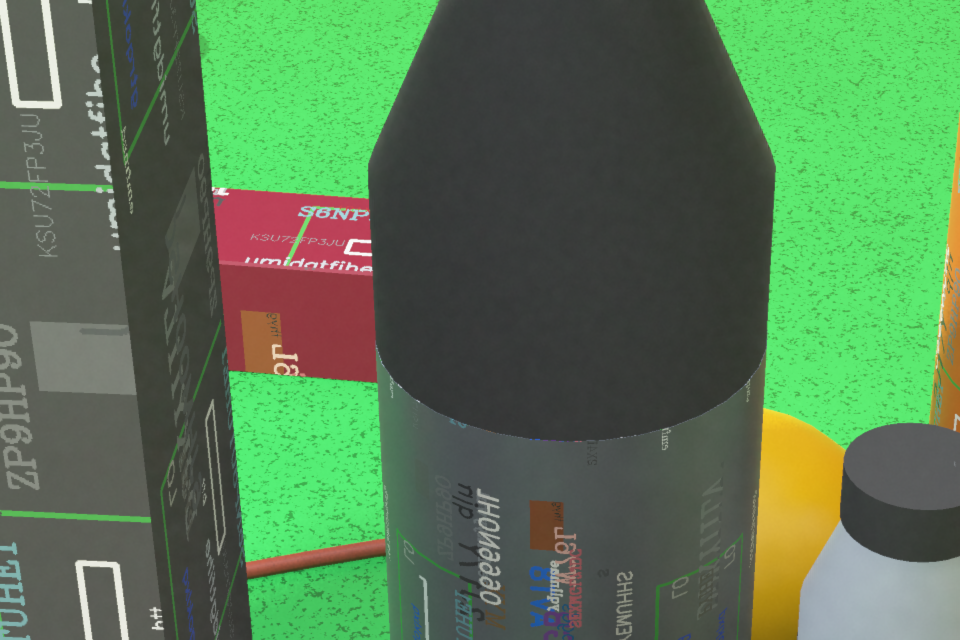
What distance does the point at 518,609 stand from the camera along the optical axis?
0.461 metres

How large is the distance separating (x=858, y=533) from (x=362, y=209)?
0.283 m

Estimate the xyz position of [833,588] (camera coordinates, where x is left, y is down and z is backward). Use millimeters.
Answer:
(-72, 55, -494)

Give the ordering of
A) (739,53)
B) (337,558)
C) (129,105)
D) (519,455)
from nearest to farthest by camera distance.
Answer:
(129,105), (519,455), (337,558), (739,53)

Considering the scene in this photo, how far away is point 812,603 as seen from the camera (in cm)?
50.1

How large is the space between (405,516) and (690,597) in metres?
0.057

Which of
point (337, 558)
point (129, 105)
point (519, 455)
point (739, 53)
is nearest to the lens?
point (129, 105)

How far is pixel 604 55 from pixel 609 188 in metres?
0.023

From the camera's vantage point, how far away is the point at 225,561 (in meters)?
0.417

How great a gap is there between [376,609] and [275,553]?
37 mm

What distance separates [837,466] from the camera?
0.570m

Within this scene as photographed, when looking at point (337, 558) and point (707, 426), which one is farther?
point (337, 558)

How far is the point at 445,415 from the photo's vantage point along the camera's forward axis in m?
0.445

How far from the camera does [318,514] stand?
0.669m

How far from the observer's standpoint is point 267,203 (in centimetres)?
73.8

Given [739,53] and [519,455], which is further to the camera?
[739,53]

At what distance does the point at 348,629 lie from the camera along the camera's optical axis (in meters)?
0.627

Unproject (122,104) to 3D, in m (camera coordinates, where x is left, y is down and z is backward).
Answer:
(0.049, -0.030, -0.332)

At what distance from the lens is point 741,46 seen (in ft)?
2.990

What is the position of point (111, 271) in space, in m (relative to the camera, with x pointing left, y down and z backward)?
(0.051, -0.007, -0.336)

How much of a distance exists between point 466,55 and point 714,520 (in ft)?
0.343

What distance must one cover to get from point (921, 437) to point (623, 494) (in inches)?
3.20
